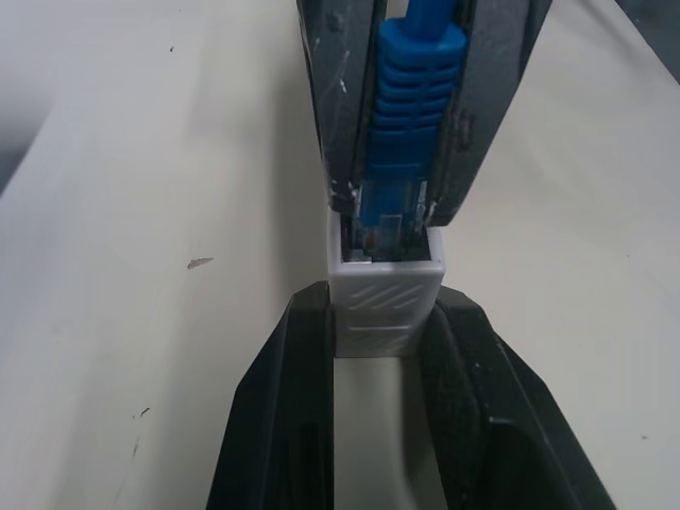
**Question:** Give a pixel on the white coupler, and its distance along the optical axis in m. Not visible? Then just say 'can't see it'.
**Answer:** (x=385, y=291), 0.07 m

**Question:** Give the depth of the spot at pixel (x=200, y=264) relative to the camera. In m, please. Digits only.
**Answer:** 0.11

